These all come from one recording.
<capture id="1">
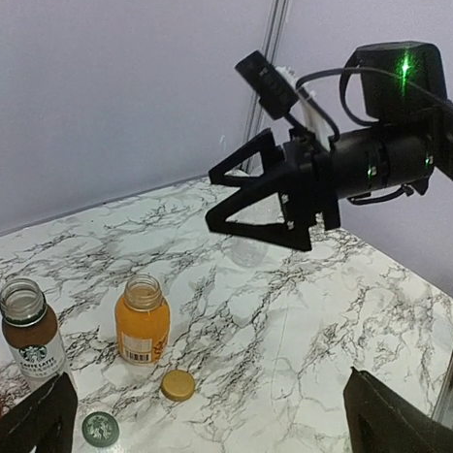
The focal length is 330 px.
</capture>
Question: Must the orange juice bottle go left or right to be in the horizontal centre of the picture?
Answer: right

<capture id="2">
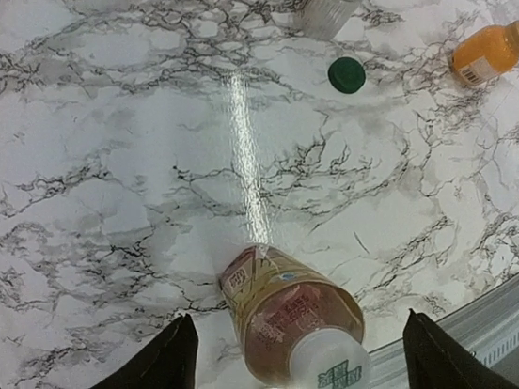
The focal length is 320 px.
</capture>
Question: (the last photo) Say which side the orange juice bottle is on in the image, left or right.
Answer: right

